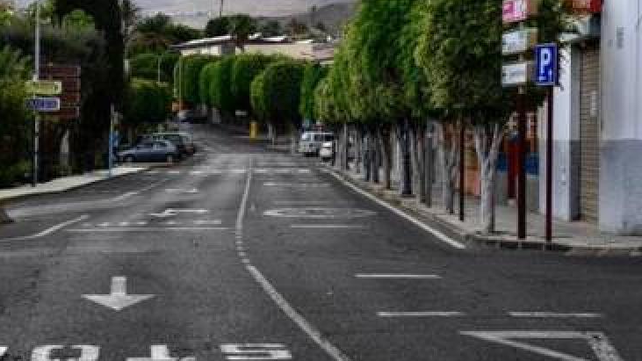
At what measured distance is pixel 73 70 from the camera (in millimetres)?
62333

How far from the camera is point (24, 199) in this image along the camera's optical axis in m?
48.0

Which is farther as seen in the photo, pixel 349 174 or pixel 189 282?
pixel 349 174

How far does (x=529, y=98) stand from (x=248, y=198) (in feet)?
60.5

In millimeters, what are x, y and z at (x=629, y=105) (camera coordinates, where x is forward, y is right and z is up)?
(26326, 5418, 1315)

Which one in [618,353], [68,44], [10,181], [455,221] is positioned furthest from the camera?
[68,44]

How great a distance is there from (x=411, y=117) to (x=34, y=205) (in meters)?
11.7

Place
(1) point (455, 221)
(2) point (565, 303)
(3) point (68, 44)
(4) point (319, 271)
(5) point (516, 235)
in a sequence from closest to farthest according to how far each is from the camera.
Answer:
1. (2) point (565, 303)
2. (4) point (319, 271)
3. (5) point (516, 235)
4. (1) point (455, 221)
5. (3) point (68, 44)

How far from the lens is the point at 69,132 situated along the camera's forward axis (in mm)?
72957

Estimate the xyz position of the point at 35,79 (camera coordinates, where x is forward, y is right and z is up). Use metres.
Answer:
(60.29, -11.77, 4.17)

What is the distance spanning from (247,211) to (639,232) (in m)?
13.3

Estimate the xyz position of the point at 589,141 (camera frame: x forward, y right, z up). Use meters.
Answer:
(30.32, 5.45, 0.79)

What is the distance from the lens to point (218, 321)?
1430cm

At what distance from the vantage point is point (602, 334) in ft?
44.1

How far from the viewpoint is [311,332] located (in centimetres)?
1345

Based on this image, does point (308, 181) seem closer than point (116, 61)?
Yes

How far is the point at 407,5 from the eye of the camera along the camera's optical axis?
4202 centimetres

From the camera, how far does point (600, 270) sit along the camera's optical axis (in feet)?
66.5

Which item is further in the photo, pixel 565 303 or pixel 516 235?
pixel 516 235

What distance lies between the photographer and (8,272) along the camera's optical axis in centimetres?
1956

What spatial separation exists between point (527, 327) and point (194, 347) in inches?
131

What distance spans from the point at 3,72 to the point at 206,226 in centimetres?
3464

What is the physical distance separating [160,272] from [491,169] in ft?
33.6
